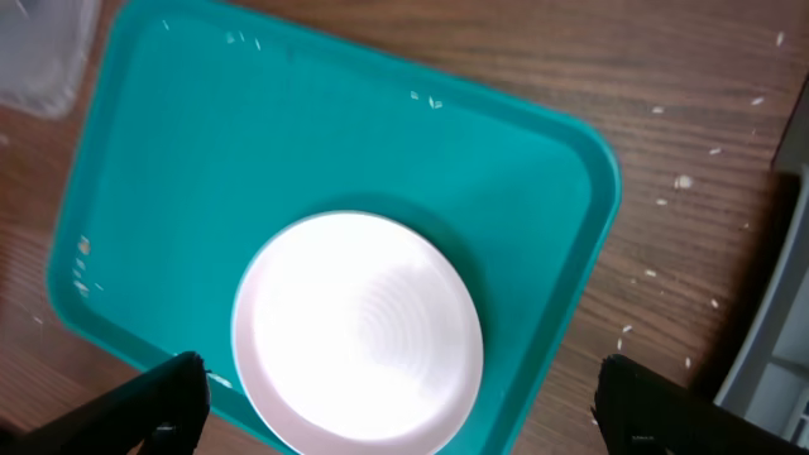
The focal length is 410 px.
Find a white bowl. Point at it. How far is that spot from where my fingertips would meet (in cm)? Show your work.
Where the fingertips would meet: at (399, 376), depth ~ 9.5 cm
White bowl: at (358, 341), depth ~ 30.8 cm
Forward = object depth - fingertip depth = 30.8 - 9.5 = 21.3 cm
Right of the fingertips ~ -3.2 cm
Down from the fingertips ~ 5.2 cm
Distance = sqrt(forward**2 + right**2 + down**2) = sqrt(21.3**2 + (-3.2)**2 + 5.2**2) = 22.2 cm
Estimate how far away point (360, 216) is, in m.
0.289
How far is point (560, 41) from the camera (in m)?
0.274
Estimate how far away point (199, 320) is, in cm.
34.3
